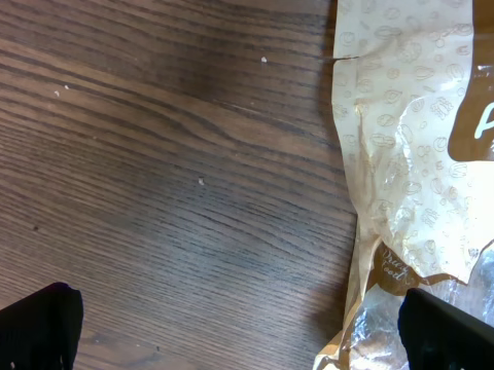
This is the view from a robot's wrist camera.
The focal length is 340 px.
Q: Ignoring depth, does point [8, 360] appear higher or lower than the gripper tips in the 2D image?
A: lower
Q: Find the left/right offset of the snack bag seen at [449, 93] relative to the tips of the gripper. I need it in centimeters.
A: 7.2 cm right
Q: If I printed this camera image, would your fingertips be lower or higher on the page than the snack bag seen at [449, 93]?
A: lower
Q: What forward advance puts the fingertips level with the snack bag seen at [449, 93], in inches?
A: 1.7 in
